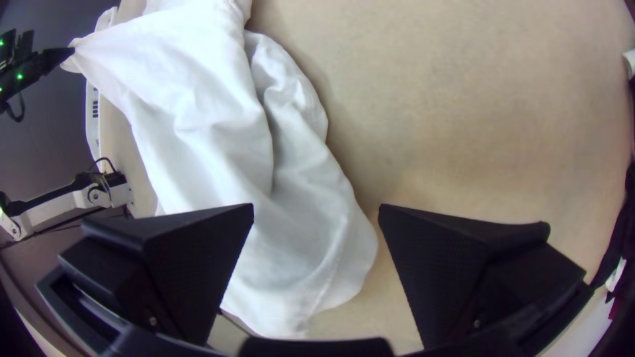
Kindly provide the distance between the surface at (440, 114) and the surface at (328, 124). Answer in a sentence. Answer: The real-world distance between the surface at (440, 114) and the surface at (328, 124) is approximately 8.2 centimeters.
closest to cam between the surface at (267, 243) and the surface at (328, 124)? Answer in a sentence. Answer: Between the surface at (328, 124) and the surface at (267, 243), the nearer to the camera turns out to be the surface at (267, 243).
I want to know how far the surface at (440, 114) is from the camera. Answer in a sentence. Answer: The distance between the lens and the surface at (440, 114) is 13.7 centimeters.
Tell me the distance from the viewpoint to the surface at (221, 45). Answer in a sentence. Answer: The image puts the surface at (221, 45) at a depth of 13.6 centimeters.
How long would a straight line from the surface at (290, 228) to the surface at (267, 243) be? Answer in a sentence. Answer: The surface at (290, 228) and the surface at (267, 243) are 1.6 centimeters apart.
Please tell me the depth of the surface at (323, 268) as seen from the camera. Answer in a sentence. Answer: Along the camera's viewing axis, the surface at (323, 268) is 12.1 centimeters out.
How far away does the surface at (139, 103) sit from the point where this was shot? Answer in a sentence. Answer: Along the camera's viewing axis, the surface at (139, 103) is 14.4 centimeters out.
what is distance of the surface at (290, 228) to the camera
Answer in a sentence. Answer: Measured from the camera, the surface at (290, 228) is 12.1 centimeters away.
